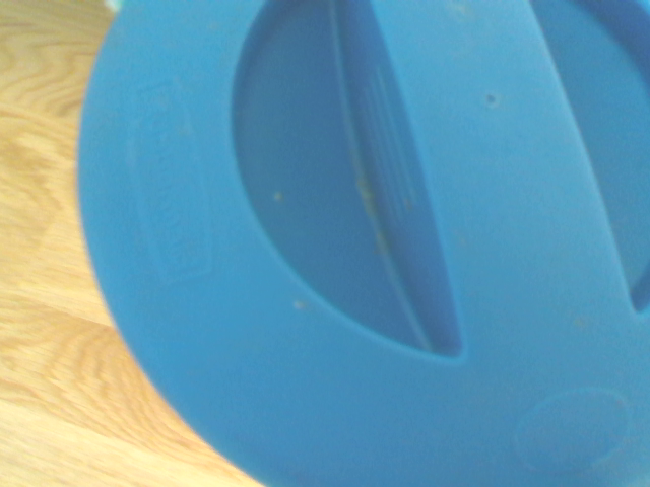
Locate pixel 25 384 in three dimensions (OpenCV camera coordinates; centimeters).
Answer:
(-15.1, 7.4, 31.3)

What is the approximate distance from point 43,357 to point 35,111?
14.0 cm

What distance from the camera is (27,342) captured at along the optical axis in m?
0.319

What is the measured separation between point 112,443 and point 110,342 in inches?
1.98

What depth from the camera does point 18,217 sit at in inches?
13.24

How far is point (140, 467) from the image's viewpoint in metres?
0.307

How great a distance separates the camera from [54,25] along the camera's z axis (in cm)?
37.1

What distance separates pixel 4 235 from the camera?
33.3cm

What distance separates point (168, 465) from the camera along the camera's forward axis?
0.309 metres

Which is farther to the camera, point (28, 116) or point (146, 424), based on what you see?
point (28, 116)

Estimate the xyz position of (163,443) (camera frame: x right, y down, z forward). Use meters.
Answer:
(-0.082, 0.103, 0.311)

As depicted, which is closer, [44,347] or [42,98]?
[44,347]

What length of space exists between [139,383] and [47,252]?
0.087 metres

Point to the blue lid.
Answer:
(386,233)

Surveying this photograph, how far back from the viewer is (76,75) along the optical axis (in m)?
0.364

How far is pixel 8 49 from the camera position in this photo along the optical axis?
36.2cm

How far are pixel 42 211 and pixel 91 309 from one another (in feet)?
0.205
